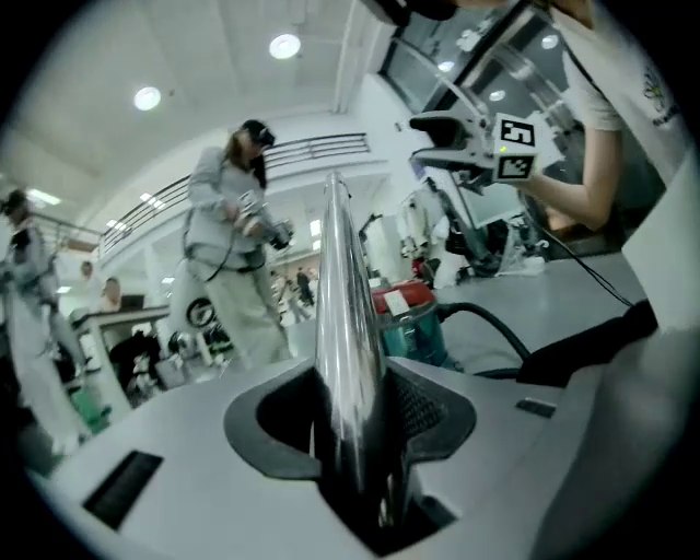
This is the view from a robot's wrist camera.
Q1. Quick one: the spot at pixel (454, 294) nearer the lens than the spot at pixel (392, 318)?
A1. no

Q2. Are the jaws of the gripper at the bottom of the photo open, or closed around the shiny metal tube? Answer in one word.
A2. Closed

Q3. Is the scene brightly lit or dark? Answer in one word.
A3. Bright

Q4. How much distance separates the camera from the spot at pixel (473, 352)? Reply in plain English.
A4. I'd estimate 0.64 metres.

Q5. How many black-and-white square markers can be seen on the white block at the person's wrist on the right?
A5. There are two square markers.

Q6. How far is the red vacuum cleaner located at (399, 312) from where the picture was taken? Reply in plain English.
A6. Around 0.51 metres.

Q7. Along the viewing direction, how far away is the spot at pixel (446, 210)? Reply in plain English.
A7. 2.03 metres.

